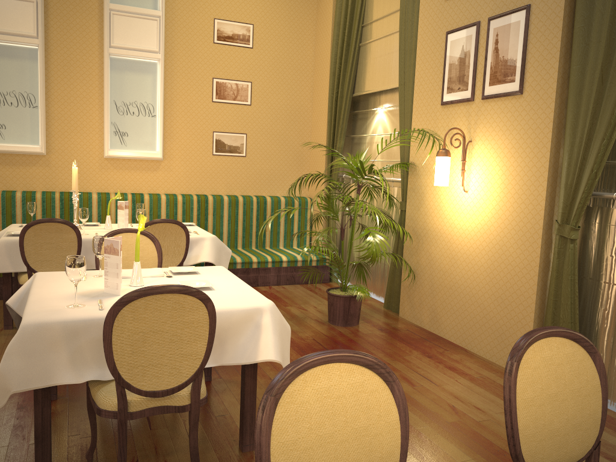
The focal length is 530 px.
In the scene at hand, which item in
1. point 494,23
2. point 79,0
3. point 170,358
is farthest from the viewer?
point 79,0

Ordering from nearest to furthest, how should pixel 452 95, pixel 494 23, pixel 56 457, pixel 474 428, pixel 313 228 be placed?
pixel 56 457, pixel 474 428, pixel 494 23, pixel 452 95, pixel 313 228

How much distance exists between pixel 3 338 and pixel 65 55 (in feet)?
10.8

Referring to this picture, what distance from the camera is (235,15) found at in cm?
659

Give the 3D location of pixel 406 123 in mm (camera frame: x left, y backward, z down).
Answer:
(-955, -5181, -1043)

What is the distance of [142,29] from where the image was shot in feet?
20.1

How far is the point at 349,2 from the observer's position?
6.14m

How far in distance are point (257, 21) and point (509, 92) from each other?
3869 mm

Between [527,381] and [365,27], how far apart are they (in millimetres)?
5304

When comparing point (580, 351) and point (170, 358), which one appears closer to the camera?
point (580, 351)

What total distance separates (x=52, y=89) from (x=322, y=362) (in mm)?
5683

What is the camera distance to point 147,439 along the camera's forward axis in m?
2.74

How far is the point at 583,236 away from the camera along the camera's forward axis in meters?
3.58

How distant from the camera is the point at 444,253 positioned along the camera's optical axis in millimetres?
4627

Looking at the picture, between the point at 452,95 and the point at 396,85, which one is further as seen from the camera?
the point at 396,85

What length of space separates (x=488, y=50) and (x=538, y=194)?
1233mm

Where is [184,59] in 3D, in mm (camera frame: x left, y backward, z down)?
(1486, -6412, -2064)

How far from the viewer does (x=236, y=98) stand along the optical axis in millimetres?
6721

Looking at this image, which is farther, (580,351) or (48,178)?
(48,178)

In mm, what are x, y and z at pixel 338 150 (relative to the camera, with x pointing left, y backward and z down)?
(-373, -6553, -986)

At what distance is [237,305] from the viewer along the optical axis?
2.54 metres

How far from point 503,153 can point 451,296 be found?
50.9 inches

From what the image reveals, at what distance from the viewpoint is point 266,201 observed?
687cm
